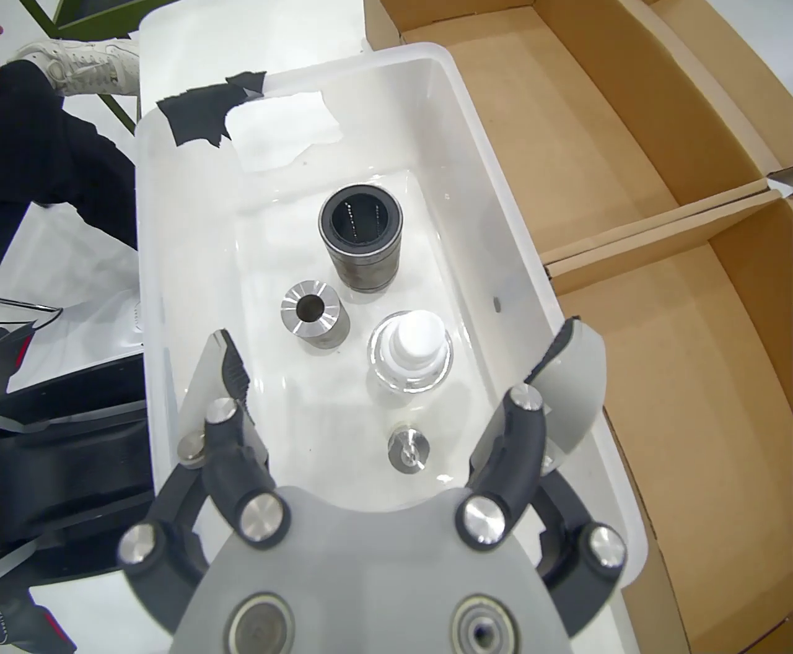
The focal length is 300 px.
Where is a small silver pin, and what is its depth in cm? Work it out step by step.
Pixel: (408, 447)
Endpoints: (400, 472), (415, 428)
Size in pixels = √((415 - 400)² + (472 - 428)²) = 46 px
Actual size ≈ 2.6 cm
Depth = focal length × actual size / size in pixels = 300 × 2.6 / 46 = 17.0 cm
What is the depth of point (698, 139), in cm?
21.7
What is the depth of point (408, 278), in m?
0.242
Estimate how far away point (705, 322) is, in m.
0.224
